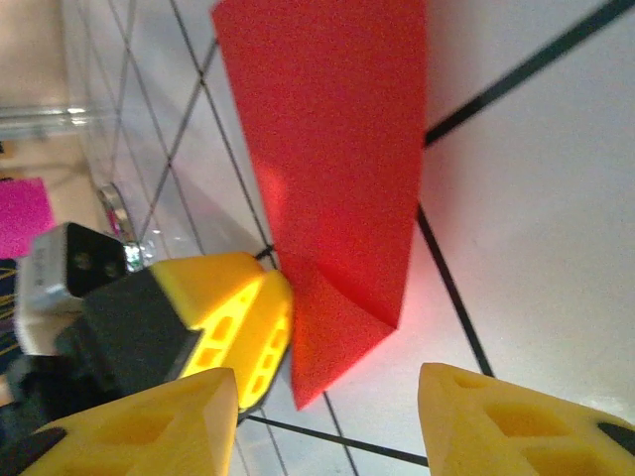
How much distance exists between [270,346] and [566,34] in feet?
0.521

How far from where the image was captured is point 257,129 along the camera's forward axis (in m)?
0.161

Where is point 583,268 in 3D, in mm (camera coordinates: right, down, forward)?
(57, 6, 83)

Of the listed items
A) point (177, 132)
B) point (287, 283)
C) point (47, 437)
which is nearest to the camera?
point (47, 437)

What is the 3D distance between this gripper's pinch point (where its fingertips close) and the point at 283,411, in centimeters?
16.6

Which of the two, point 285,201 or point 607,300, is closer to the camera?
point 607,300

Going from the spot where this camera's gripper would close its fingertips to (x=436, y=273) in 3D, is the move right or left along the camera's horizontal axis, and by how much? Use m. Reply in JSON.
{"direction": "right", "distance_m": 0.033}

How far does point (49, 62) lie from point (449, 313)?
70.5cm

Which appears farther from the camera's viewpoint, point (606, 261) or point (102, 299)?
point (102, 299)

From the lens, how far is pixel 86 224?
69.1 centimetres

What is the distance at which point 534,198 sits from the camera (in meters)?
0.088

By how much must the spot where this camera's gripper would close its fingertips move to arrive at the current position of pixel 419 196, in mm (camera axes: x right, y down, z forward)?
(28, -48, 21)

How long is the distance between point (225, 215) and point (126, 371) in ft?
0.378

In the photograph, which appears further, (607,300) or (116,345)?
(116,345)

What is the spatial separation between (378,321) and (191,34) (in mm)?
178

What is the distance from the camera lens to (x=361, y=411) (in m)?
0.170

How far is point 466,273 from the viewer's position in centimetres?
10.8

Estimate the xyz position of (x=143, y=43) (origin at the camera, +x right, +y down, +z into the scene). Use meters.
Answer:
(-0.122, -0.139, 0.272)

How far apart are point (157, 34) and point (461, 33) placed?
0.220 metres

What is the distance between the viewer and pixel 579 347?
0.289ft

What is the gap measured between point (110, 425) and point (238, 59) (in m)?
0.136

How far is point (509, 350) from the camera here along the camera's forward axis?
0.103 meters

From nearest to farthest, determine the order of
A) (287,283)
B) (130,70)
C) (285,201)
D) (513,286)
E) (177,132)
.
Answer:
1. (513,286)
2. (285,201)
3. (287,283)
4. (177,132)
5. (130,70)

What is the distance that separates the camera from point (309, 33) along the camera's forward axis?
123 mm

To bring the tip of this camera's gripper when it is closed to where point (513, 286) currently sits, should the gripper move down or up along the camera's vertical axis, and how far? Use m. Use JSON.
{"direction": "up", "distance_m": 0.023}

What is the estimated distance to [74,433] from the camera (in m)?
0.063

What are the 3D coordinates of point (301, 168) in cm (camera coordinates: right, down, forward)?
(-0.6, -2.7, 14.6)
